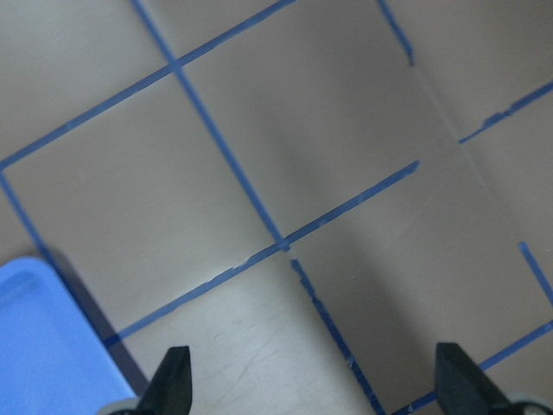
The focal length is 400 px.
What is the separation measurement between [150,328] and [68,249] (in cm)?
13.1

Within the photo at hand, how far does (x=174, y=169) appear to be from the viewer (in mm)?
460

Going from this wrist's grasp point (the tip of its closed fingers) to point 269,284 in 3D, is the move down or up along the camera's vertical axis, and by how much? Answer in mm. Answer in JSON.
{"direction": "down", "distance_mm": 30}

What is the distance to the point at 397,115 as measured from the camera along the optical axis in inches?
18.24

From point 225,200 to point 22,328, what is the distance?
276mm

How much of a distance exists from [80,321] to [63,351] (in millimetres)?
62

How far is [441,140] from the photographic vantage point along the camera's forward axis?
0.464m

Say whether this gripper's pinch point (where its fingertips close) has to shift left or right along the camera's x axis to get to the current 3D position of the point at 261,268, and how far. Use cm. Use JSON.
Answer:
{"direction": "left", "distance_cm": 3.3}

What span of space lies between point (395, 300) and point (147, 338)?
0.289m

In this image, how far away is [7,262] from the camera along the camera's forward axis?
0.458 meters

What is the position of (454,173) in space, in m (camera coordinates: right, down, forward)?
(0.203, -0.041, 0.464)

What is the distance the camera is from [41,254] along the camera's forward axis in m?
0.458

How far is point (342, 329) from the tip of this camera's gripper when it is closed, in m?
0.319

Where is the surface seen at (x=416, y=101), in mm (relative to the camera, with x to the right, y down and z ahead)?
(159, -124, 464)

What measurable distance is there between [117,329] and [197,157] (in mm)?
217

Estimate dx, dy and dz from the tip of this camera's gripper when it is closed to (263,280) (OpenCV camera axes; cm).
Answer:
(-3.0, 2.5, 30.1)

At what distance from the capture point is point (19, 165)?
45.8 centimetres

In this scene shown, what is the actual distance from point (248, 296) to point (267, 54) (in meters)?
0.279

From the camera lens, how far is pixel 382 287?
1.518 ft

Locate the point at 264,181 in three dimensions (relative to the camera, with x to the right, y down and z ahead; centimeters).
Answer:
(-1.6, -3.2, 46.1)

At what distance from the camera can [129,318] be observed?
0.460 m

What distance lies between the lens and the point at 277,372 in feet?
1.514
